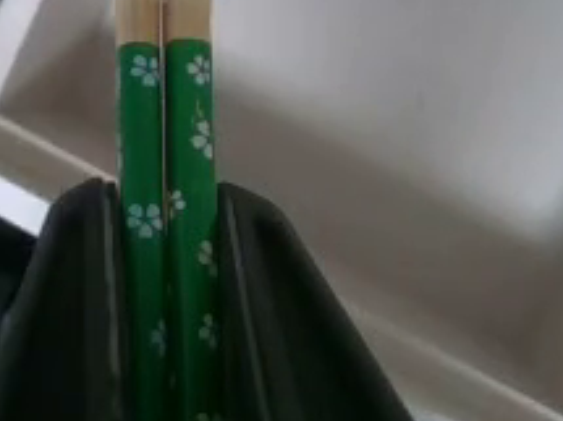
the spot at pixel (441, 121) camera range: 55 centimeters.
depth diff the spot at pixel (433, 129) - the spot at pixel (51, 69): 8 centimeters.
range to the spot at pixel (291, 179): 56 centimeters.
3D dist the spot at pixel (51, 69) to the spot at pixel (291, 179): 17 centimeters.
the spot at pixel (415, 16) depth (from camera): 53 centimeters.
distance from the spot at pixel (415, 16) to the spot at pixel (433, 129): 7 centimeters.
larger camera distance the spot at pixel (30, 163) or the spot at pixel (367, 113): The spot at pixel (367, 113).
